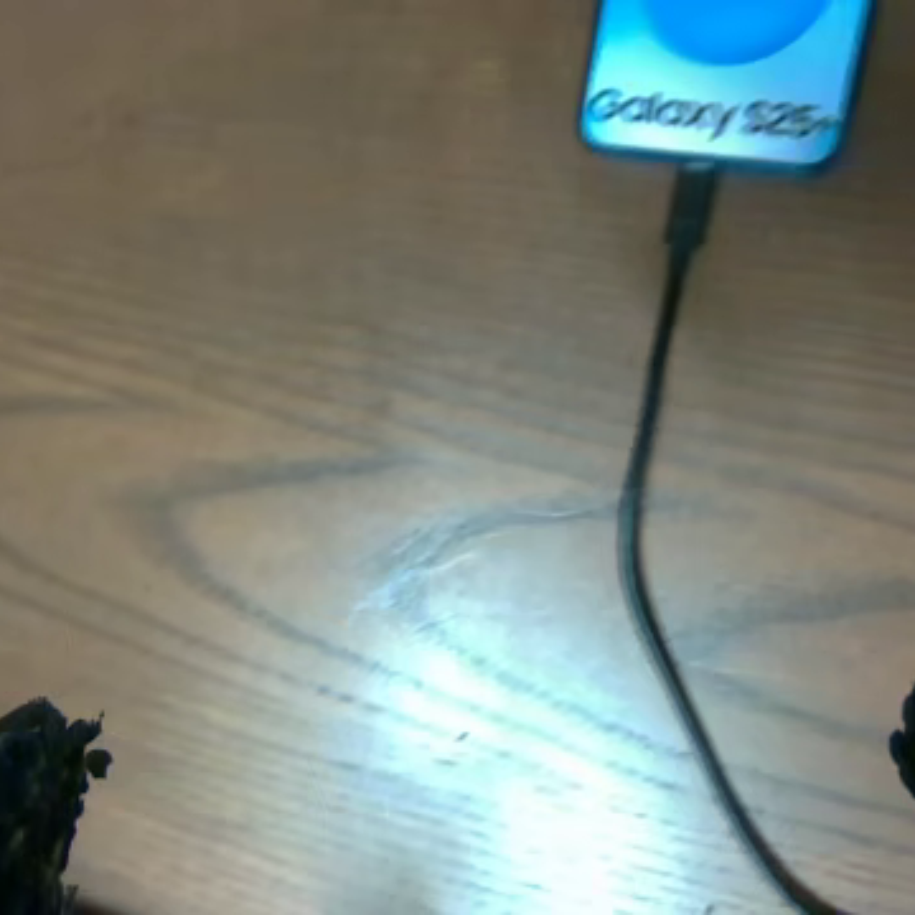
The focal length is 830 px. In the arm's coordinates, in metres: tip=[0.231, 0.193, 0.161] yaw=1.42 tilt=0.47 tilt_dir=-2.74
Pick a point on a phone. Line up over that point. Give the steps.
Phone: at (720, 74)
Going straight down, the gripper lands at: (603, 549)
Gap right in the picture ≈ 0.033 m
Gap up in the picture ≈ 0.138 m
Picture right, in the arm's axes = (cos(yaw), sin(yaw)) = (cos(1.42), sin(1.42)) = (0.150, 0.989)
Picture up, in the arm's axes = (-sin(yaw), cos(yaw)) = (-0.989, 0.150)
Move = gap right · picture right + gap up · picture up = 0.033 · (0.150, 0.989) + 0.138 · (-0.989, 0.150) = (-0.132, 0.053) m
Goal = tip + move = (0.231, 0.193) + (-0.132, 0.053) = (0.099, 0.246) m
Distance to move = √((-0.132)² + 0.053²) = 0.142 m
Lined up before moving (within 0.02 m)? 0.142 ≥ 0.02, so no
